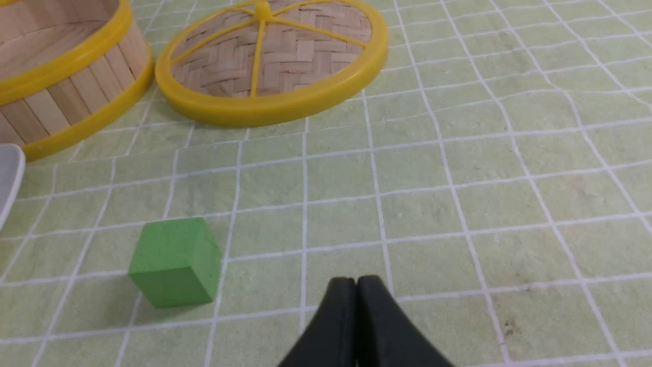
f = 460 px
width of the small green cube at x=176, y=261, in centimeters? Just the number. 5.2
